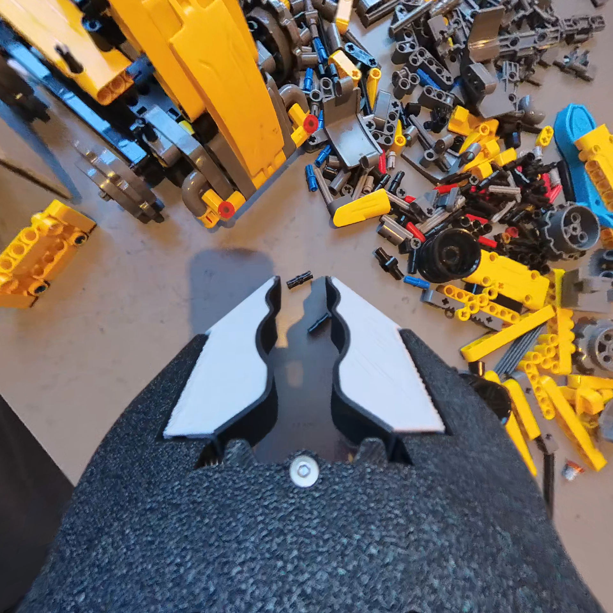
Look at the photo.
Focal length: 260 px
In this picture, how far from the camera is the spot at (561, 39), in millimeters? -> around 186mm
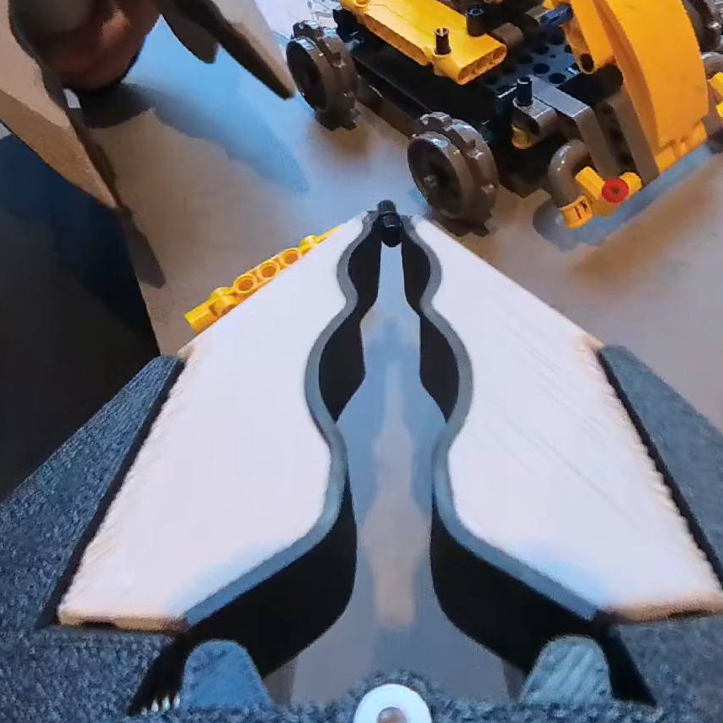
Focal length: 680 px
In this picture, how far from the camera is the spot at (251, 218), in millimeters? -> around 255mm
